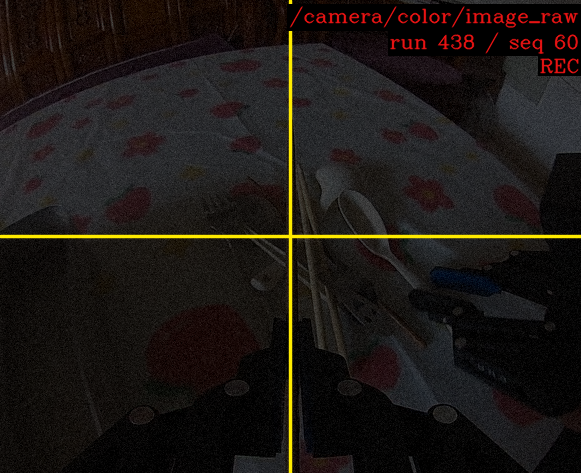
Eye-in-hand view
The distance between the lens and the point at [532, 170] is 128 cm.
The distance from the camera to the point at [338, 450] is 6 cm.
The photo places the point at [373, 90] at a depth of 47 cm.
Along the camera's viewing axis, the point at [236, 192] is 28 cm out.
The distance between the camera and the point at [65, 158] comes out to 32 cm.
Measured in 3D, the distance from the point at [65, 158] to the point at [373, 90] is 49 cm.
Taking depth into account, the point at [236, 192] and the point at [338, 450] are 25 cm apart.
